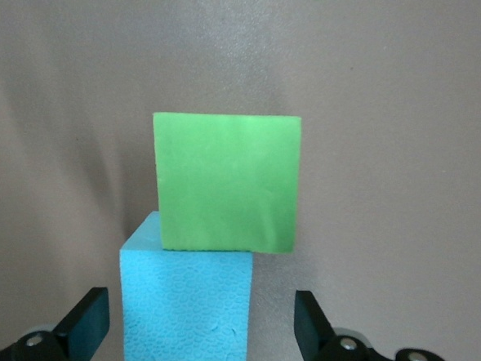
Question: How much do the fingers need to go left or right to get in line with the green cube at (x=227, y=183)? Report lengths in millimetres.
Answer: Approximately 13 mm to the right.

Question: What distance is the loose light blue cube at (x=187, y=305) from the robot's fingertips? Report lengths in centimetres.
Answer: About 2.2 cm.

